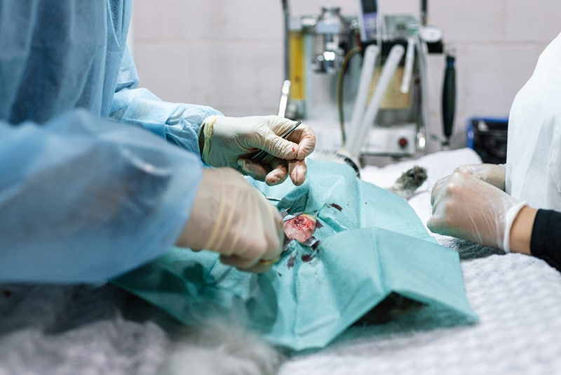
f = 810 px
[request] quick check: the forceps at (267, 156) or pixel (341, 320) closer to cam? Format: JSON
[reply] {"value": "pixel (341, 320)"}
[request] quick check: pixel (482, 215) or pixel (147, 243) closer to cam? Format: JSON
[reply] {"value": "pixel (147, 243)"}
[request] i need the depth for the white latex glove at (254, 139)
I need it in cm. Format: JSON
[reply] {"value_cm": 105.2}
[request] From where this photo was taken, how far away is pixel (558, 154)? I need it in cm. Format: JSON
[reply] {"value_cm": 92.8}
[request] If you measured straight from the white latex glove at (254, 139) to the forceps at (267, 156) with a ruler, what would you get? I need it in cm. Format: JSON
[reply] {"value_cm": 4.7}
